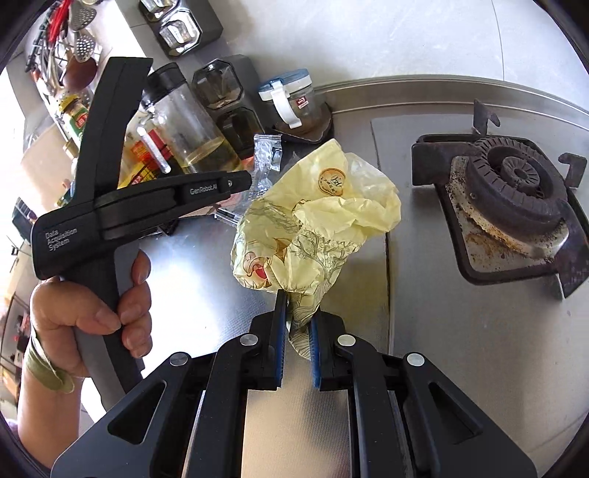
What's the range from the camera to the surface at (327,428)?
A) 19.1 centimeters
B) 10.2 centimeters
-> B)
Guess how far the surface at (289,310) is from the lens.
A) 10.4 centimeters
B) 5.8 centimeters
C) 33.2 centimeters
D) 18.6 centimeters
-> A)
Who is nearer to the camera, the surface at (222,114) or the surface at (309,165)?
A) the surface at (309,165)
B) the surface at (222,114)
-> A)
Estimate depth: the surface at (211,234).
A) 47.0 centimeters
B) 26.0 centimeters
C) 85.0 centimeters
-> B)
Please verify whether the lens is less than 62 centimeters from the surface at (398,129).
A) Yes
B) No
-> A)
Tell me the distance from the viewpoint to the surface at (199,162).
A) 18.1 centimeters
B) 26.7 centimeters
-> B)
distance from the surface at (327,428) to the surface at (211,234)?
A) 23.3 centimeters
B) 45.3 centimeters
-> A)
